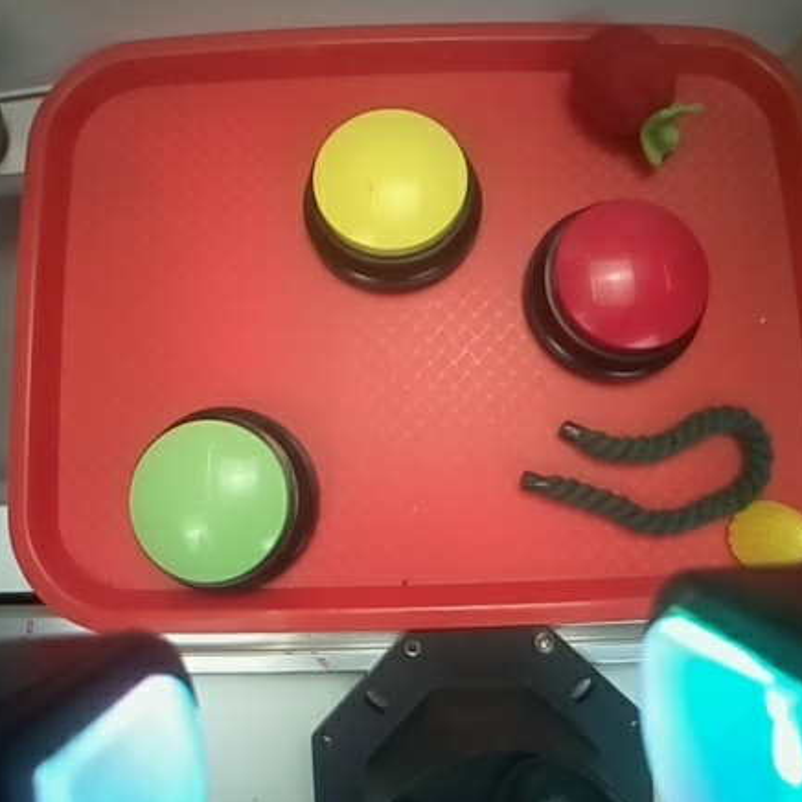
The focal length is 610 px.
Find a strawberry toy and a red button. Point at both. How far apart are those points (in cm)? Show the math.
Strawberry toy: at (624, 83), depth ≈ 27.2 cm
Red button: at (624, 280), depth ≈ 25.9 cm
Offset across the image ≈ 9.7 cm
Depth offset = 27.2 - 25.9 = 1.3 cm
Straight-line distance = sqrt(offset across the image^2 + depth offset^2) = sqrt(9.7^2 + 1.3^2) = 9.8 cm
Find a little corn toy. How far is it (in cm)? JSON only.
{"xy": [771, 534], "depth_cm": 26.8}
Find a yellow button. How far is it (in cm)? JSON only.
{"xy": [394, 190], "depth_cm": 26.8}
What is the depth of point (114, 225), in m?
0.289
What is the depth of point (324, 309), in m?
0.292
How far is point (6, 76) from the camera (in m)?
0.298
